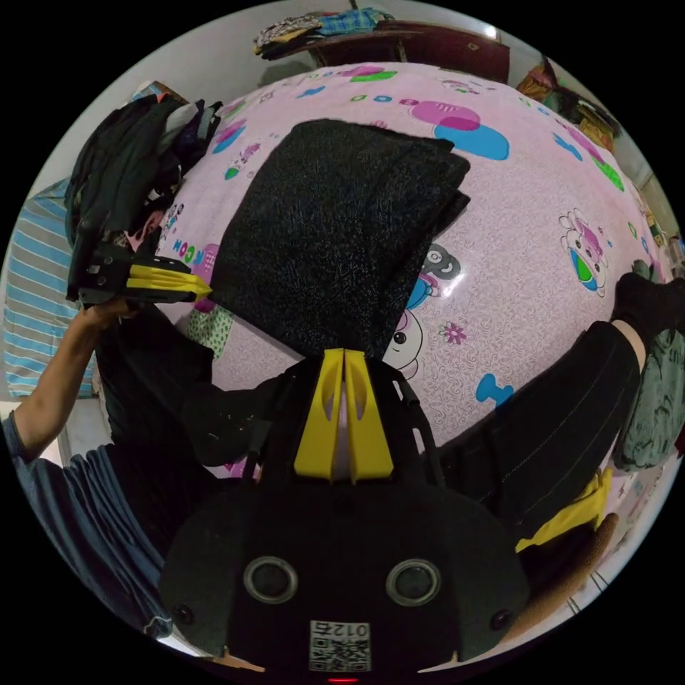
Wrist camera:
Operator: What's the depth of the spot at pixel (225, 203) in this frame in centimeters? Just the number.
Robot: 37.0
Operator: Tell me: the spot at pixel (197, 226) or the spot at pixel (216, 434), which is nearer the camera?
Robot: spot at pixel (216, 434)
Operator: Estimate the camera's range to the spot at pixel (452, 295). [centimeters] Just the number.
Robot: 22.8
Operator: What distance is the spot at pixel (436, 420) from the camera at in centimeters? Just the number.
Robot: 23.3
Operator: Where along the depth axis is the spot at pixel (498, 259), counting from the camera in centimeters? Just the number.
Robot: 20.7
Operator: please estimate depth for the spot at pixel (497, 214)
[centimeters] Just the number.
Robot: 20.2
